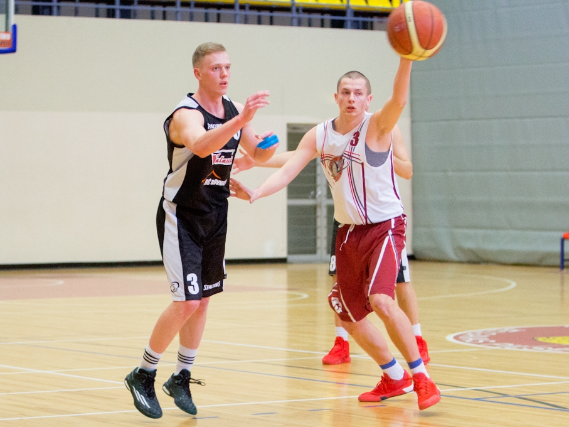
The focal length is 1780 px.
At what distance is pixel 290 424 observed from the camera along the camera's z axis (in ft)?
27.8

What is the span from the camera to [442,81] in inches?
1341

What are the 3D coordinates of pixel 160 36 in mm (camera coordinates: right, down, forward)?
(-2179, -3114, 31418)

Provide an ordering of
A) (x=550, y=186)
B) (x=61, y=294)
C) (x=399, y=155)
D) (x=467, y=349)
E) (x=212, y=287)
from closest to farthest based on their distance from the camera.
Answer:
(x=212, y=287)
(x=399, y=155)
(x=467, y=349)
(x=61, y=294)
(x=550, y=186)

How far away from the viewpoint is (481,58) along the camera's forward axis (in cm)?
3291

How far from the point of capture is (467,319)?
56.9ft

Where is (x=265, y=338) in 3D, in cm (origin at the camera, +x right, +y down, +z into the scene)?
(-16, 105, 1505)

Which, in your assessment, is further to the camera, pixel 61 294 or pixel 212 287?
pixel 61 294

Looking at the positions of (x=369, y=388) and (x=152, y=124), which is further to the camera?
(x=152, y=124)

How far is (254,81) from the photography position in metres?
32.5

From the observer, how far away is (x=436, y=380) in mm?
10994

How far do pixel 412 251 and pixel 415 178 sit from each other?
157 cm

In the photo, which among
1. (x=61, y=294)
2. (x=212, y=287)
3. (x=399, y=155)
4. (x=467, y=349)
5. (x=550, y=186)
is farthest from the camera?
(x=550, y=186)

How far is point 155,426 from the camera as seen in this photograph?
848 centimetres

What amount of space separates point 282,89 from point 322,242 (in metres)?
3.43

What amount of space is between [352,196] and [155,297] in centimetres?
1246

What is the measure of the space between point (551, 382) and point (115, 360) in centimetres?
339

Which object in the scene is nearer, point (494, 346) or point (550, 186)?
point (494, 346)

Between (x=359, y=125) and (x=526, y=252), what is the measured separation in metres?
22.7

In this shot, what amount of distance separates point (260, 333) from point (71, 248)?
15.6m

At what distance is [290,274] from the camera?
29031 millimetres

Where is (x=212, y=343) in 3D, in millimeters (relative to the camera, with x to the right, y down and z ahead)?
(-579, 1054, 14429)

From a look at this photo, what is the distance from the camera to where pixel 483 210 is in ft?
109
